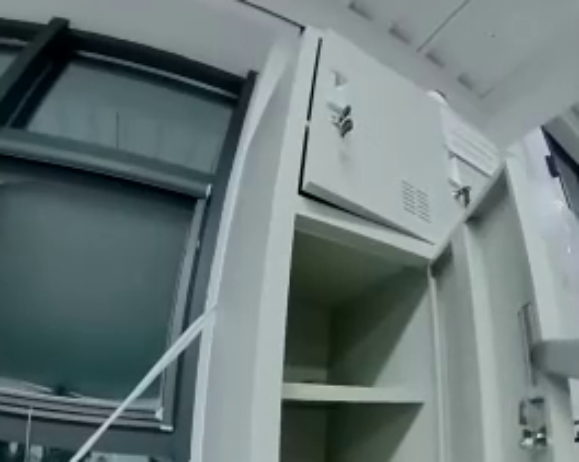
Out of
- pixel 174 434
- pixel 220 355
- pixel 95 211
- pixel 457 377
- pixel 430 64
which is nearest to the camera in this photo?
pixel 457 377

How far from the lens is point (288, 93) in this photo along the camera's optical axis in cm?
59.3

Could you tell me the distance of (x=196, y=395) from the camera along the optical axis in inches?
34.04

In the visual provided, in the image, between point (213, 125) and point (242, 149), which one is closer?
point (242, 149)

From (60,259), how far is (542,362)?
128.4 cm

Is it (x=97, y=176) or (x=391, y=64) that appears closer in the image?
(x=97, y=176)

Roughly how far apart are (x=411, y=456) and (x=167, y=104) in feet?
5.434

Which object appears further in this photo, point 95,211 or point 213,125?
point 213,125

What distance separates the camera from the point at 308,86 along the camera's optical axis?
0.572m

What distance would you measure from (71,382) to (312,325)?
0.770m

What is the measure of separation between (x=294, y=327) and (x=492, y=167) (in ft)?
2.103

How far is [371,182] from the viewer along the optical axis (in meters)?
0.503

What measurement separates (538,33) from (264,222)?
191.0 centimetres

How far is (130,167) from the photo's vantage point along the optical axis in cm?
115.4

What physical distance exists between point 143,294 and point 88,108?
0.910 metres

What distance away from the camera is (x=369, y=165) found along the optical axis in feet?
1.699

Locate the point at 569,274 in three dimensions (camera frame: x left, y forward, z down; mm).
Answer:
(-807, 754, 84)

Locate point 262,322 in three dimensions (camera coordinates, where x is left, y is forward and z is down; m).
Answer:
(0.032, 0.353, 0.098)

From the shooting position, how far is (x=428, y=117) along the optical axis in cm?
70.2

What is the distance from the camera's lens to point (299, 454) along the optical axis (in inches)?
25.43

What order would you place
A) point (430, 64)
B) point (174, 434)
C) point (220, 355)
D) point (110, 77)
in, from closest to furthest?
point (220, 355), point (174, 434), point (110, 77), point (430, 64)

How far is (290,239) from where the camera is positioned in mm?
418

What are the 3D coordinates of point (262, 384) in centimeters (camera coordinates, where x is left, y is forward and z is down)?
(3.3, 31.8, 15.4)
